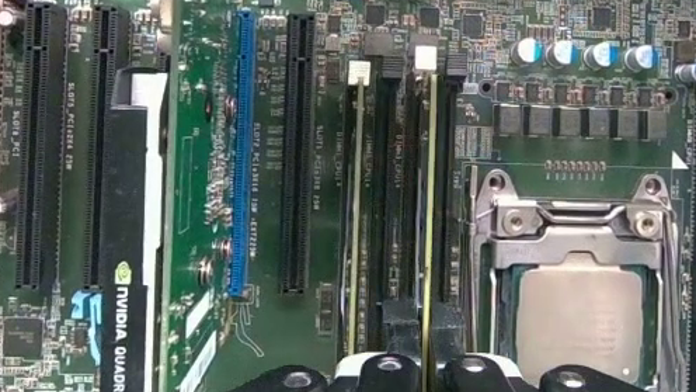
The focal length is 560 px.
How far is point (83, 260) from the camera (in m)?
0.177
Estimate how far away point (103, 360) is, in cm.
11.4
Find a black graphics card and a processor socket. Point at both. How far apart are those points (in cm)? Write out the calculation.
Black graphics card: at (128, 246), depth: about 11.4 cm
Processor socket: at (577, 309), depth: about 18.6 cm
Offset in the image plane: about 12.4 cm
Depth offset = 18.6 - 11.4 = 7.2 cm
Straight-line distance = sqrt(offset in the image plane^2 + depth offset^2) = sqrt(12.4^2 + 7.2^2) = 14.3 cm
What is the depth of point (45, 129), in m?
0.174
